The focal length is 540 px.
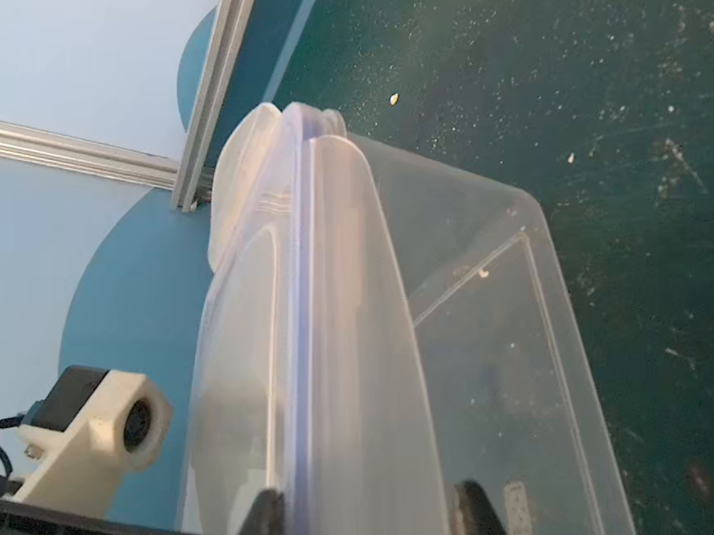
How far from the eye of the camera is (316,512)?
85 mm

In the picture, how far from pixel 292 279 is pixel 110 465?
151 millimetres

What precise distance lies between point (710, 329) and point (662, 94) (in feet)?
0.184

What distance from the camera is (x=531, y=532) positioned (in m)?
0.158

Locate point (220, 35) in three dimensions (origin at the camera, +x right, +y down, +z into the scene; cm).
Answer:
(-14.7, -23.3, 56.0)

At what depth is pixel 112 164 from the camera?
785 mm

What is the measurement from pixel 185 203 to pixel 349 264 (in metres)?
0.744

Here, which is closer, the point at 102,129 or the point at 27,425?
the point at 27,425

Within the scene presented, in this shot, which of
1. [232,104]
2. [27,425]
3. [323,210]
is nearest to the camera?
[323,210]

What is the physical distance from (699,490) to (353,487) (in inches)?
3.09

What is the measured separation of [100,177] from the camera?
2.600 ft

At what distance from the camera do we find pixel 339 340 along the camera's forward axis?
0.100 metres

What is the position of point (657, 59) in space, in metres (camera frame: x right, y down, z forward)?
(0.079, -0.051, 0.139)

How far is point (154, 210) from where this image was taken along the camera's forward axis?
80.3 cm

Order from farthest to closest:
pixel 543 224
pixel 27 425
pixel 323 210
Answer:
pixel 27 425 > pixel 543 224 > pixel 323 210

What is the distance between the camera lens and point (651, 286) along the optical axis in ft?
0.438

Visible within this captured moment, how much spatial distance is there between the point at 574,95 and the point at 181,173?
675 millimetres

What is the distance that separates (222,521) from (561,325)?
4.75 inches

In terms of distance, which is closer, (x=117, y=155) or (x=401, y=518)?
(x=401, y=518)

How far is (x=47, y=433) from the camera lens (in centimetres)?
21.8

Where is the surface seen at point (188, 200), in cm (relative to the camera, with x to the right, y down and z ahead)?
(-25.2, -9.6, 80.0)

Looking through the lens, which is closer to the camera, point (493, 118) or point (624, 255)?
point (624, 255)

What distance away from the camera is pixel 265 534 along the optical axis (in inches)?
3.24
